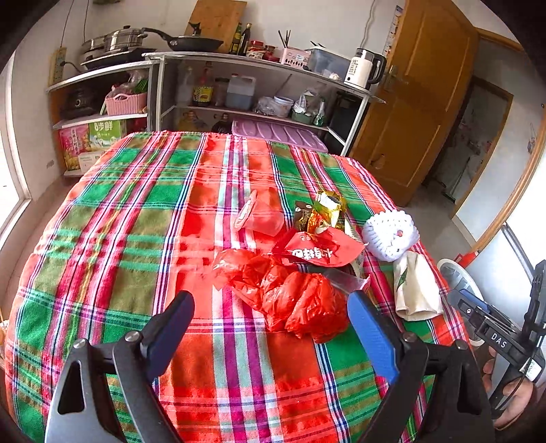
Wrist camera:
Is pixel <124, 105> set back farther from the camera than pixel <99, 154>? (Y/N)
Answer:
N
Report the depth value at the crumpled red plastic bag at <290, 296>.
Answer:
About 13.8 cm
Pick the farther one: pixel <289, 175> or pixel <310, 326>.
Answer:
Pixel <289, 175>
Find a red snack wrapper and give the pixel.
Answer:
<321, 250>
